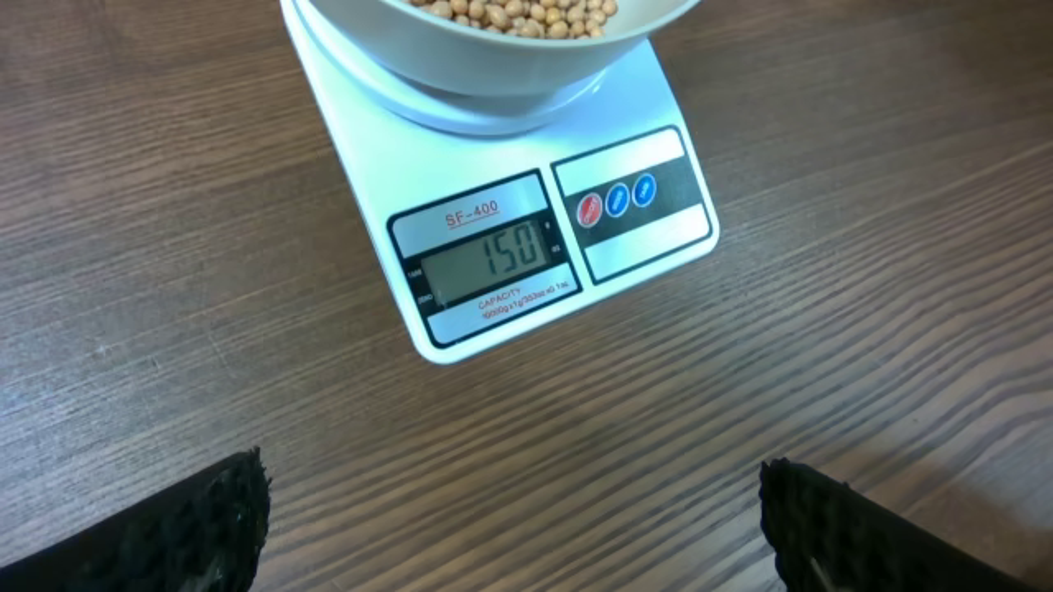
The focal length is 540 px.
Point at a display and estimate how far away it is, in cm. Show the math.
Pixel: (499, 255)
Edge pixels: (430, 283), (541, 239)
Apparent size = sqrt((541 - 430)**2 + (283 - 239)**2) = 119 px
Actual size ~ 5.0 cm
Depth = focal length * actual size / apparent size = 540 * 5.0 / 119 = 22.7 cm
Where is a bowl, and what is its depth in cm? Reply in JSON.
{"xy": [473, 63], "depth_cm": 15.4}
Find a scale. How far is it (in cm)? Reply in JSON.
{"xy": [535, 203], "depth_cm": 22.4}
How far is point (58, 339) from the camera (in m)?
0.189
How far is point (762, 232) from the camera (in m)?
0.276
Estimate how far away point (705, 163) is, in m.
0.273
